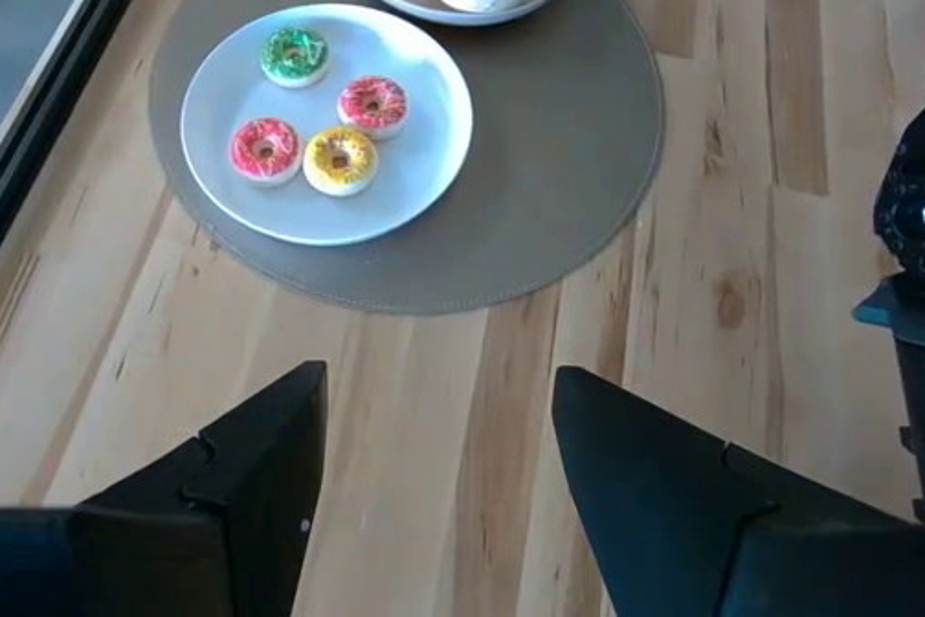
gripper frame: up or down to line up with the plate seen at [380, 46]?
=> up
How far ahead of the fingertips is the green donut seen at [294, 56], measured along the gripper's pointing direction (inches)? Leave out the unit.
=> 14.7
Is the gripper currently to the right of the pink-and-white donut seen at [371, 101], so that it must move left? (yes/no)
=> yes
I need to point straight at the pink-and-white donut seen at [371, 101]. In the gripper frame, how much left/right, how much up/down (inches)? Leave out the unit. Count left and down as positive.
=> (+1.2, -1.5)
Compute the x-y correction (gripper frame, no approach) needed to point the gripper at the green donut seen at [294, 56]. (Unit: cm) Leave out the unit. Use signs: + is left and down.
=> (+8.9, -7.1)
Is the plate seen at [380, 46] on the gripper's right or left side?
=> left
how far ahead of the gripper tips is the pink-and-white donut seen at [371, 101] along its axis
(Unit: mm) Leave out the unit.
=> 347
